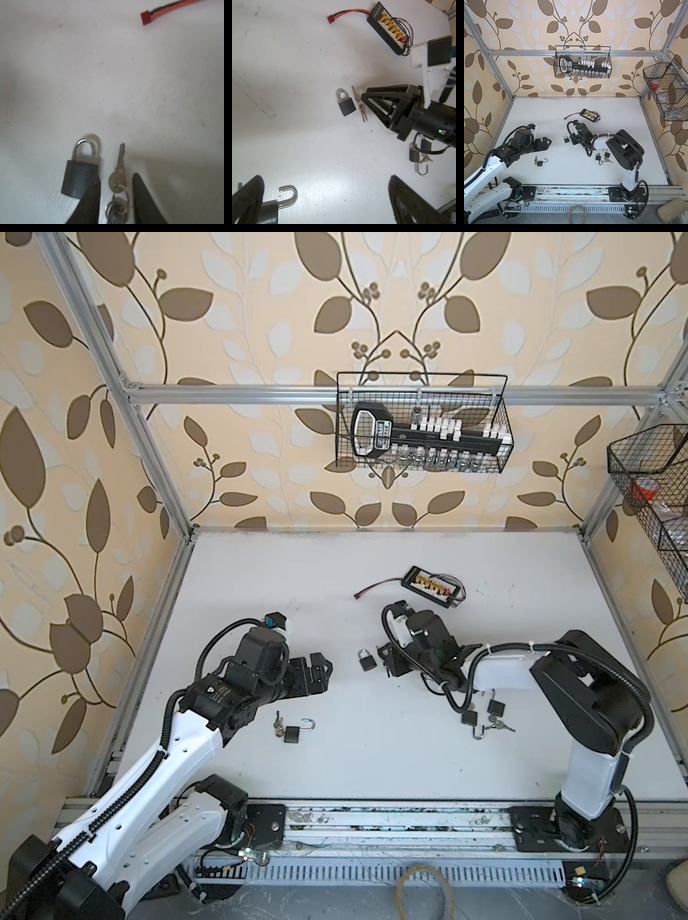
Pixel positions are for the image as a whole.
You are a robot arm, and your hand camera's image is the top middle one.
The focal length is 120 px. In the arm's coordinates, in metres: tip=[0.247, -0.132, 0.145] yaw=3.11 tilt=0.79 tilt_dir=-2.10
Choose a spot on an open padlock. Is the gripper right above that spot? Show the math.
Open padlock: pixel (287, 198)
Where the gripper would land: (290, 160)
Offset right in the picture ≈ -0.001 m
Offset up in the picture ≈ -0.055 m
Picture right, in the arm's axes = (cos(yaw), sin(yaw)) = (cos(3.11), sin(3.11)) = (-1.000, 0.032)
Picture up, in the arm's axes = (-sin(yaw), cos(yaw)) = (-0.032, -1.000)
Move = offset right × picture right + offset up × picture up = -0.001 × (-1.000, 0.032) + (-0.055) × (-0.032, -1.000) = (0.003, 0.055) m
Goal = tip + move = (0.247, -0.132) + (0.003, 0.055) = (0.250, -0.077) m
Length of the move = √(0.003² + 0.055²) = 0.055 m
Lined up (within 0.02 m)? 0.055 ≥ 0.02, so no
